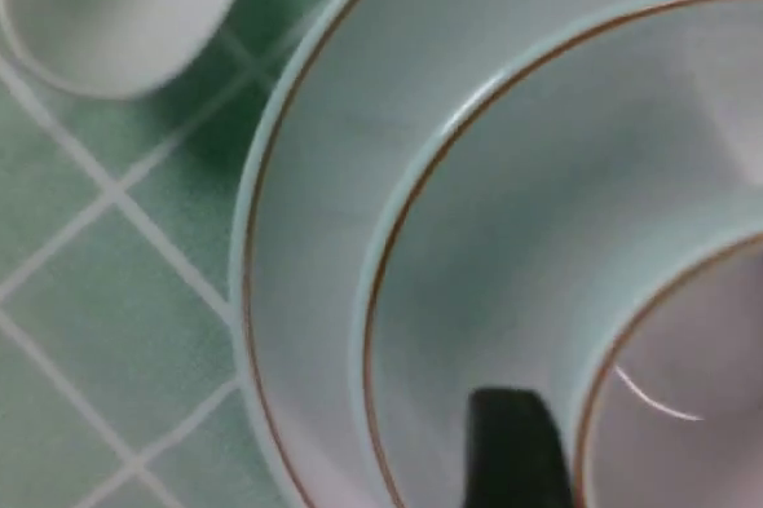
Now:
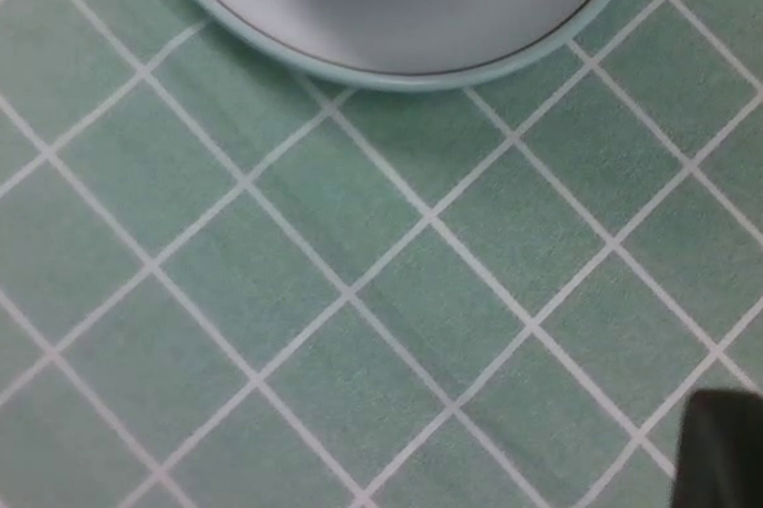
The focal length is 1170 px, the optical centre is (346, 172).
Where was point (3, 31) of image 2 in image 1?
out of view
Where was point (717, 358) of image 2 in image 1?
out of view
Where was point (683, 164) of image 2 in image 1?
out of view
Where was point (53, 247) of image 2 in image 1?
out of view
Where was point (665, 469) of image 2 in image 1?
out of view
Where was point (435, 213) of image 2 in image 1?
out of view
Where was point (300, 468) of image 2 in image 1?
out of view
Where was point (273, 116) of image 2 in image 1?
out of view
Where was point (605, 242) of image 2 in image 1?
out of view
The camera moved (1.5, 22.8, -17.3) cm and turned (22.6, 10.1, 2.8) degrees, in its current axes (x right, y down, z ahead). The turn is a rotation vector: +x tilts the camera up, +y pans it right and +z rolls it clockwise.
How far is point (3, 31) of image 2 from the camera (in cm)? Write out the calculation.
Same point in image 1: out of view, so can't triangulate
Depth ≈ 37.2 cm
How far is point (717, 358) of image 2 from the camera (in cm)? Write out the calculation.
Same point in image 1: out of view, so can't triangulate
Depth ≈ 38.8 cm
